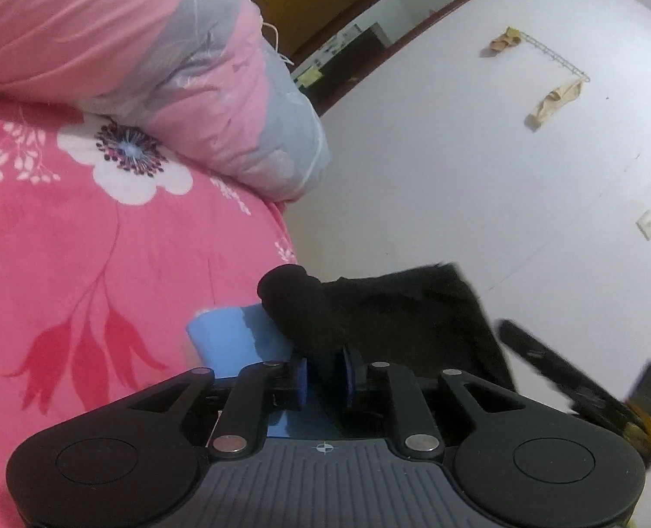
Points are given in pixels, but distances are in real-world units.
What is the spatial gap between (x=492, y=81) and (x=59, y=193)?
60.95 inches

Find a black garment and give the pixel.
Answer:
(403,318)

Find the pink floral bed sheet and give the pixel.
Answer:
(108, 257)

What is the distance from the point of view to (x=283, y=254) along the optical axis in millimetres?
572

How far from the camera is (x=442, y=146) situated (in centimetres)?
125.2

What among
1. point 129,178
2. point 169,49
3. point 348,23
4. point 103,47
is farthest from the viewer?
point 348,23

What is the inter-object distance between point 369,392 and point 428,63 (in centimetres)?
170.2

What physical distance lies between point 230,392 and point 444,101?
1526 mm

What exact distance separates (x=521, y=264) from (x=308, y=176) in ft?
2.69

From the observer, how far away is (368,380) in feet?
0.32

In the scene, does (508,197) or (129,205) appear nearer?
(129,205)

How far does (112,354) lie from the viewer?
22.5 centimetres

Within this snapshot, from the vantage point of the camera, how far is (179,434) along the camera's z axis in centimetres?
5.9

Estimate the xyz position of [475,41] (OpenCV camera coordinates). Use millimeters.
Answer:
(739, -1116, 1213)

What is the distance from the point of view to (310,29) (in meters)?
1.82

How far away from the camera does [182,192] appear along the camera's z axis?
44.2 cm

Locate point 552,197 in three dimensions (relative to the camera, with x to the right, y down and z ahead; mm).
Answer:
(828, -250, 965)

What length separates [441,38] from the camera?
132.4 cm

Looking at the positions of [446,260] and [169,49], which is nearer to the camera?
[169,49]

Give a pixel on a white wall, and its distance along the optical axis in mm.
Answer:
(477, 183), 1143 mm
